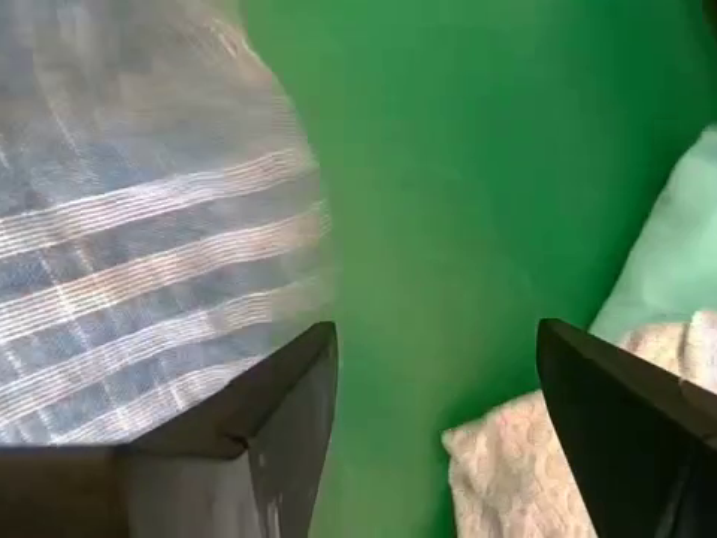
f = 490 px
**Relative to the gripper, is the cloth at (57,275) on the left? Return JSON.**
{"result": true}

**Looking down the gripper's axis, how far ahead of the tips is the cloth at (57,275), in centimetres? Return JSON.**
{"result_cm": 3.0}

